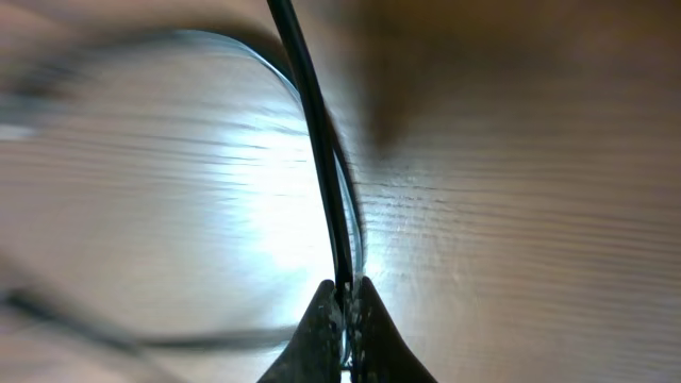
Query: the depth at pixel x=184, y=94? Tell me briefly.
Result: 10.2 cm.
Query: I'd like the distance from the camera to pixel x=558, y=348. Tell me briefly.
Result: Its depth is about 14.5 cm.
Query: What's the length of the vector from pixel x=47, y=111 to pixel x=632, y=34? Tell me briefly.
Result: My estimate is 16.7 cm.
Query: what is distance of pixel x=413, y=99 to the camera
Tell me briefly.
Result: It's 9.7 cm away.
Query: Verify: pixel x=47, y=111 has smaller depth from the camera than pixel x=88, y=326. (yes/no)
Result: Yes
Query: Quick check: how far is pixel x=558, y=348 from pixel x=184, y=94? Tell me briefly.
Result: Just about 17.5 cm.
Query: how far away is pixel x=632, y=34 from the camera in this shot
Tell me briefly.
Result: I'd say 8.5 cm.
